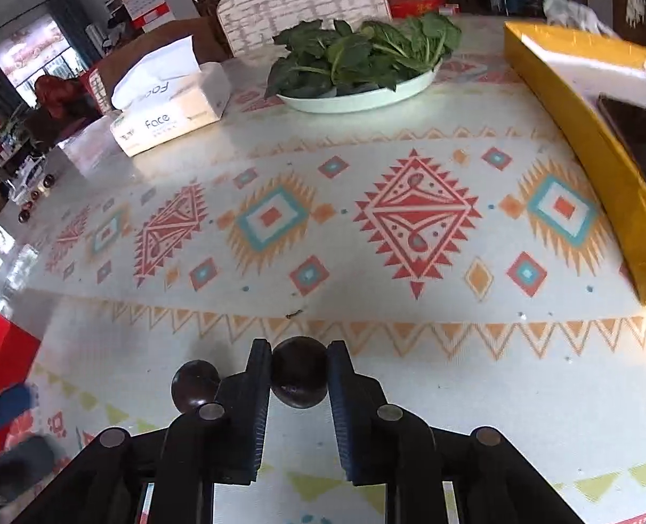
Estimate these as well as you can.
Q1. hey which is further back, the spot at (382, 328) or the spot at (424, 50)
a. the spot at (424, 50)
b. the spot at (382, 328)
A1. a. the spot at (424, 50)

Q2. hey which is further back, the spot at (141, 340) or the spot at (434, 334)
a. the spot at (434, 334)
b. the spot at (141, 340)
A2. b. the spot at (141, 340)

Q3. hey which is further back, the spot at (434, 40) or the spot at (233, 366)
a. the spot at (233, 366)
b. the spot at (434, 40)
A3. b. the spot at (434, 40)

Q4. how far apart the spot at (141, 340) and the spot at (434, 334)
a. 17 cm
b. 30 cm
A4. a. 17 cm

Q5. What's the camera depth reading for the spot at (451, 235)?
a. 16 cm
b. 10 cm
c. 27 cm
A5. a. 16 cm

